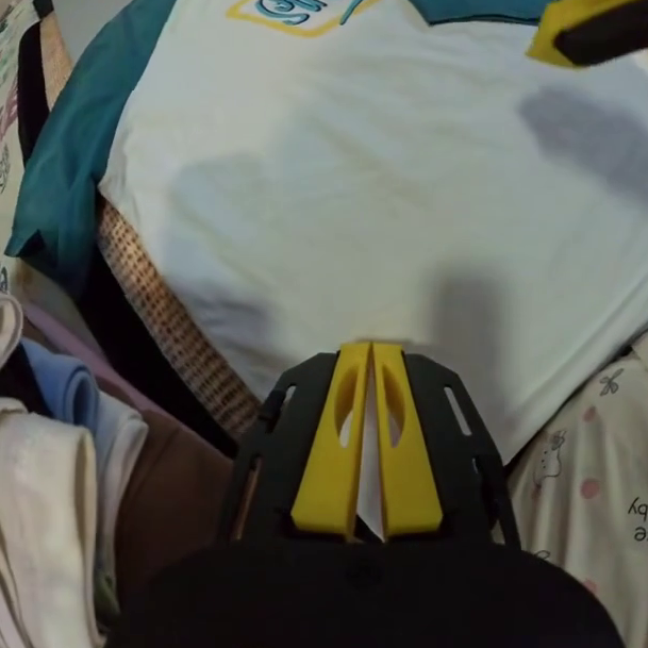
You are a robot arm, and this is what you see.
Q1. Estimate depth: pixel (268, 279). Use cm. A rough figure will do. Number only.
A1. 23

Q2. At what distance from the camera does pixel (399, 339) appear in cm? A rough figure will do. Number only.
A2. 22

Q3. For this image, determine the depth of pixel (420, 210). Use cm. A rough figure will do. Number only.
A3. 21

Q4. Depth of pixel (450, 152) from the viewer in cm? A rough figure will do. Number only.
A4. 20

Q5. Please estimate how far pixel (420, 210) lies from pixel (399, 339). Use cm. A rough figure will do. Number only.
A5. 10

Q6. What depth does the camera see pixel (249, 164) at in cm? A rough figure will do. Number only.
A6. 23

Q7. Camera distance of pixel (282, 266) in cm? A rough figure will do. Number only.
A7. 23

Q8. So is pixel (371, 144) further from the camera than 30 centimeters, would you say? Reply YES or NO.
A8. NO

